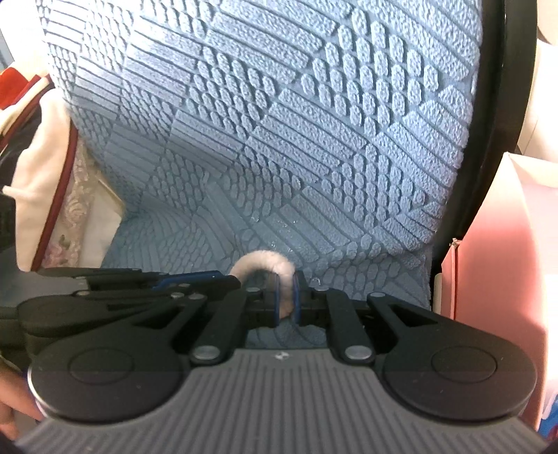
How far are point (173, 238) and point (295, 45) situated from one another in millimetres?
227

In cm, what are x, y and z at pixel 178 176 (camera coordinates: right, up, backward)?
(-10.5, 3.9, -24.5)

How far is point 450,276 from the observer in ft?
0.515

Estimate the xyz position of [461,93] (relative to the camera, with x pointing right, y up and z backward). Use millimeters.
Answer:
(89, 61, -96)

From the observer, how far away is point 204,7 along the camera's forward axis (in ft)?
0.356

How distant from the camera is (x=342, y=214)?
0.203 m

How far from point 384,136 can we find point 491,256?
9.1 cm

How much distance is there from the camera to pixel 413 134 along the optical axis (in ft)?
0.419

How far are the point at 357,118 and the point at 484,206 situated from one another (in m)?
0.093

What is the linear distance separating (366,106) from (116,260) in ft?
1.005

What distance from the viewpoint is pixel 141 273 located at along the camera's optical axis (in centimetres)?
16.0

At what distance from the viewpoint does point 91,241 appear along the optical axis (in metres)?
0.258

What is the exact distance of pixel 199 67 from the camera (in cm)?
14.4

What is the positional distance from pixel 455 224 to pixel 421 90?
100mm

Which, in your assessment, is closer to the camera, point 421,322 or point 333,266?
point 421,322

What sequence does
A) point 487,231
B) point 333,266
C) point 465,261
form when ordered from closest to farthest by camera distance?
point 487,231
point 465,261
point 333,266

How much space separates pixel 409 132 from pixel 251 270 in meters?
0.126

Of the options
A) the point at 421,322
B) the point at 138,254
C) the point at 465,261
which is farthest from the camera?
the point at 138,254

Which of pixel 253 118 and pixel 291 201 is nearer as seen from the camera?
pixel 253 118

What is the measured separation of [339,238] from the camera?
0.698 feet

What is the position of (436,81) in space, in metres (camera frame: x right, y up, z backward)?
(0.075, 0.065, -0.098)

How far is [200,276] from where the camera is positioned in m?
0.177

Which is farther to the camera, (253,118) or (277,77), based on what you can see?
(253,118)
